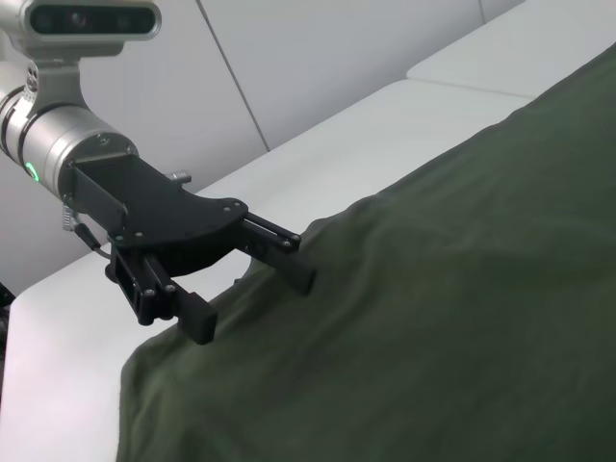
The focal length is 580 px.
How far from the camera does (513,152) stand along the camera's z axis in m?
0.530

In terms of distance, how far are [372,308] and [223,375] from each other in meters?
0.117

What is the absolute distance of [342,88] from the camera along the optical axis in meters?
0.886

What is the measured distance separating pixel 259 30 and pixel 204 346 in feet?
1.669

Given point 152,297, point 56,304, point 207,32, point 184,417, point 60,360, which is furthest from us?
point 207,32

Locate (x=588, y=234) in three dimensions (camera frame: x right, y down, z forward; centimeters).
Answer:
(18.6, 0.1, 39.7)

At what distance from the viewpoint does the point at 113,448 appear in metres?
0.407

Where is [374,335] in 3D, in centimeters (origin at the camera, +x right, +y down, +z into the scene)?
(4.2, 7.0, 39.8)

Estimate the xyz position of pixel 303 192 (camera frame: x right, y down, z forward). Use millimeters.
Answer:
(-11, -44, 639)

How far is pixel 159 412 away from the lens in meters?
0.412

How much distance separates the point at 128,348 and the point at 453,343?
28.5 cm

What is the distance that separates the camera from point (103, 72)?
28.05 inches

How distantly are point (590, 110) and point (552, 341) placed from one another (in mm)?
292

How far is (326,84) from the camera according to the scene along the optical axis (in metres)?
0.874

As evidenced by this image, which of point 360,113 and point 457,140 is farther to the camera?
point 360,113

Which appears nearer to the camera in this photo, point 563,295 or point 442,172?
point 563,295

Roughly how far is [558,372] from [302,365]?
0.165 meters

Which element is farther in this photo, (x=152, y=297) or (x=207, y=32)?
(x=207, y=32)

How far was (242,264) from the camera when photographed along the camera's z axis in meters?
0.551

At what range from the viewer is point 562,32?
2.402 ft

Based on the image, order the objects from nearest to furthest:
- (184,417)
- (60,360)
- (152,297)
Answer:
(152,297)
(184,417)
(60,360)

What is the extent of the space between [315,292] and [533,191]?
191 mm

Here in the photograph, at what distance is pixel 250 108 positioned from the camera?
2.777 feet
